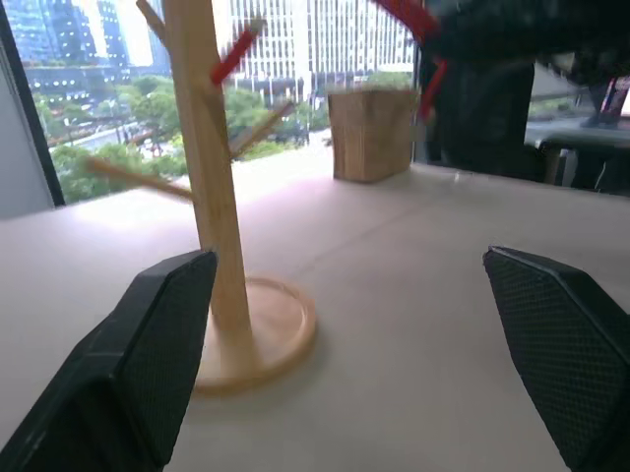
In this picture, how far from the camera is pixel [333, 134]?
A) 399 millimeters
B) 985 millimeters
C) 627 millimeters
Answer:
C) 627 millimeters
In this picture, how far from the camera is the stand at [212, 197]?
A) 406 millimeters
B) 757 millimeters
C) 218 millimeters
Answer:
C) 218 millimeters
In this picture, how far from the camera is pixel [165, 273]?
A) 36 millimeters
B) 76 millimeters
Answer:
B) 76 millimeters
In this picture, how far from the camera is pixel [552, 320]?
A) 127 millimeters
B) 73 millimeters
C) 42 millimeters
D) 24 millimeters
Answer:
B) 73 millimeters
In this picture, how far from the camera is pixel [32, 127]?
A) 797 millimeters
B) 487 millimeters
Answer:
A) 797 millimeters
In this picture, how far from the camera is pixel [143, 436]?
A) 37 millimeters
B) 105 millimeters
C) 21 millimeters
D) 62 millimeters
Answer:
D) 62 millimeters
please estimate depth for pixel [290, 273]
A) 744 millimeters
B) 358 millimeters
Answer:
B) 358 millimeters
